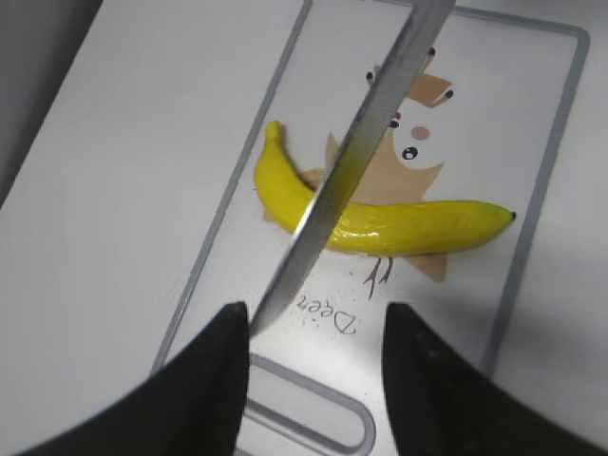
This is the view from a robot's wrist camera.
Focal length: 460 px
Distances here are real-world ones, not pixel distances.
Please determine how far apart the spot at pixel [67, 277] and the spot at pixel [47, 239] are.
About 1.6 in
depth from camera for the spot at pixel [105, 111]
About 16.6 in
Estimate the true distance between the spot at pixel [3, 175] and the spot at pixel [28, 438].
About 8.9 in
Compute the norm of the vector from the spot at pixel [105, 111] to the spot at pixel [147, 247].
About 5.3 in
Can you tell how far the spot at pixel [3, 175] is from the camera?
About 16.8 in
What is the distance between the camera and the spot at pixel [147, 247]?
About 15.0 in
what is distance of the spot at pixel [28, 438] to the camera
About 14.4 in
